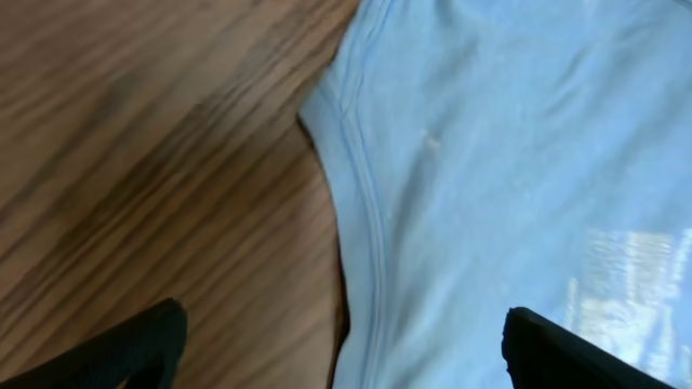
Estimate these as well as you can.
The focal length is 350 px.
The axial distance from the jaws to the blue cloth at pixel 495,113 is 10 cm.
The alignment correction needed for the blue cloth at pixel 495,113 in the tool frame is 7 cm right and 3 cm up.
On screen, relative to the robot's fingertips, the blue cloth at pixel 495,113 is higher.
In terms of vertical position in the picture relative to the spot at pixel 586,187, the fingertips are further down.
